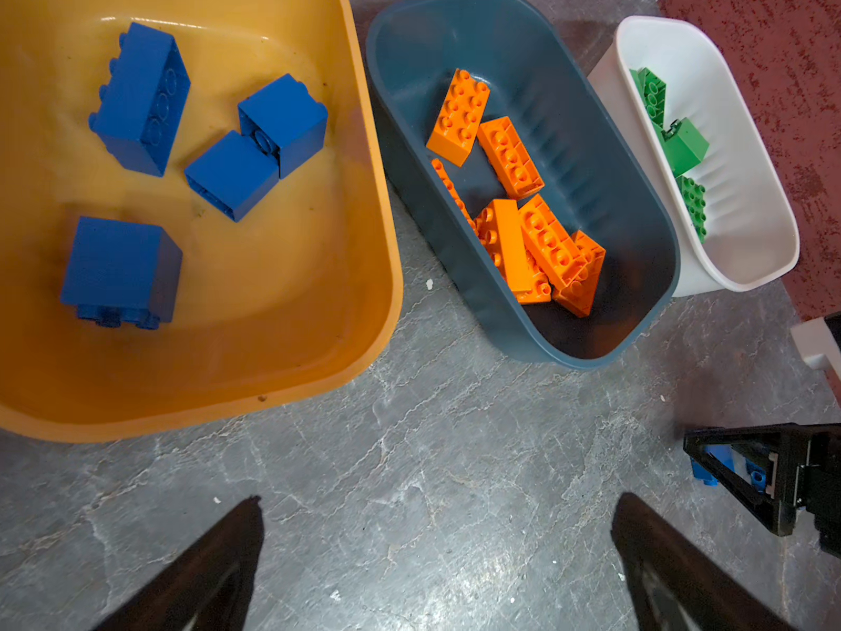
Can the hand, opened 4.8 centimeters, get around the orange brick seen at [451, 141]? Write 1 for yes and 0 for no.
1

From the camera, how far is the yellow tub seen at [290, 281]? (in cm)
Close to 21.8 centimeters.

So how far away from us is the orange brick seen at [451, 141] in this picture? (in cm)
Approximately 26.5 centimeters.

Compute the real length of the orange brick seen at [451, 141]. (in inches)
Best guess, 2.6 inches.

